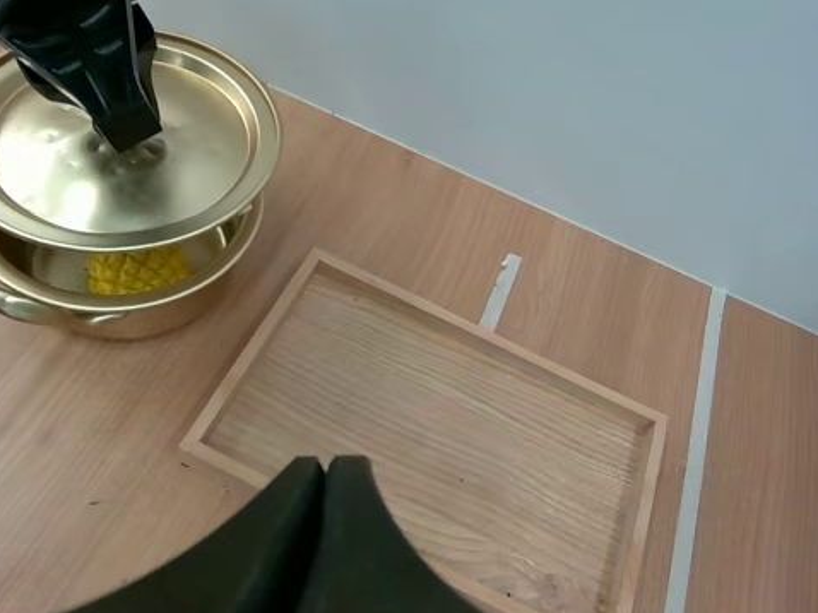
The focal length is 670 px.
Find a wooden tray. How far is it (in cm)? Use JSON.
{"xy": [515, 470], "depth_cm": 40.6}
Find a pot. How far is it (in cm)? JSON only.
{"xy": [29, 281], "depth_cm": 33.3}
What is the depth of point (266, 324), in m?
0.406
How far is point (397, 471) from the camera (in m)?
0.390
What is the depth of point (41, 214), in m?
0.320
